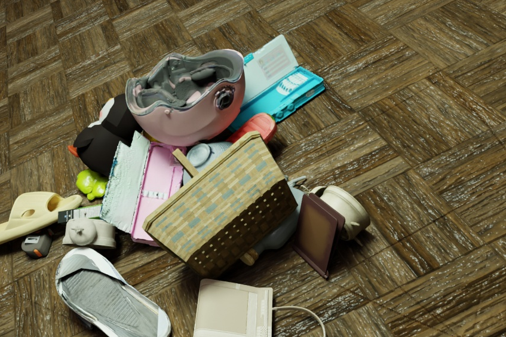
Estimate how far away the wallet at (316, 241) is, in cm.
89.9
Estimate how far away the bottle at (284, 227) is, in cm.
97.8
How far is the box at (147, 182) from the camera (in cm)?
110.3
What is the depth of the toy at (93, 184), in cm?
125.9
